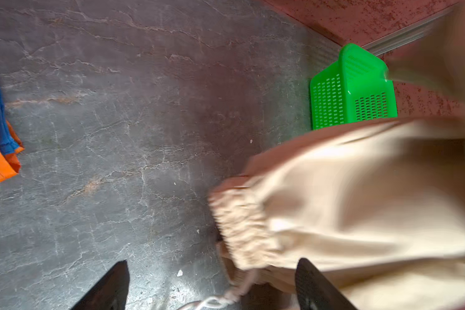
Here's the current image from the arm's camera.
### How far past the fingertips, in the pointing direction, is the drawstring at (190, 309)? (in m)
0.118 m.

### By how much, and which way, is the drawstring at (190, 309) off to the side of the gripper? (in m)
Left 0.030 m.

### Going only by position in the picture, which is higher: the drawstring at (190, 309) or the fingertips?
The fingertips.

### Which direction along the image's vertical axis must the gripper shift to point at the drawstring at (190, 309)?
Down.

